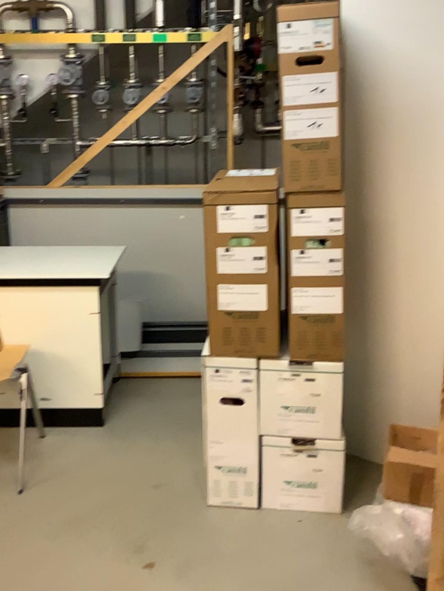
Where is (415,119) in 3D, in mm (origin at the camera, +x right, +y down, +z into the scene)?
(687, -626, 2465)

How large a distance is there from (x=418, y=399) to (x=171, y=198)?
205 centimetres

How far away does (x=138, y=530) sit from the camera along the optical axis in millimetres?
2634

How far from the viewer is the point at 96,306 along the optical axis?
3.40 meters

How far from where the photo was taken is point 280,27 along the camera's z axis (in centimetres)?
227

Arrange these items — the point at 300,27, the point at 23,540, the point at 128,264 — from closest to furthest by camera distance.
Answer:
the point at 300,27
the point at 23,540
the point at 128,264

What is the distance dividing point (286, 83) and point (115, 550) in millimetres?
1721

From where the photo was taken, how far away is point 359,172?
2.68m

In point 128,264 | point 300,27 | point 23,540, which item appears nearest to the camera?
point 300,27

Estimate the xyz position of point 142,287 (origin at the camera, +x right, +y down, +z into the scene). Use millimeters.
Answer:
(-503, -53, 4401)

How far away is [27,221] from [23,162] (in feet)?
2.34

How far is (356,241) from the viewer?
2.79 meters

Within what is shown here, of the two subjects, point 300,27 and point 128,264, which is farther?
point 128,264

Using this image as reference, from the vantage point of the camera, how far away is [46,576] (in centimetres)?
239

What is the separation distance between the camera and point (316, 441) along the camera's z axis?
2655 millimetres

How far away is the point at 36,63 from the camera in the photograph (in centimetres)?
466

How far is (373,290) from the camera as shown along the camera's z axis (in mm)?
2816

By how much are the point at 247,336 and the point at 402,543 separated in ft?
2.78

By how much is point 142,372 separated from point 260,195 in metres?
1.81

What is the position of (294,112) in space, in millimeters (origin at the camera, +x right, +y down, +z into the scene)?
(242, -616, 2327)

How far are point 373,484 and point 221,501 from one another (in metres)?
0.64

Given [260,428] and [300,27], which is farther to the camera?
[260,428]
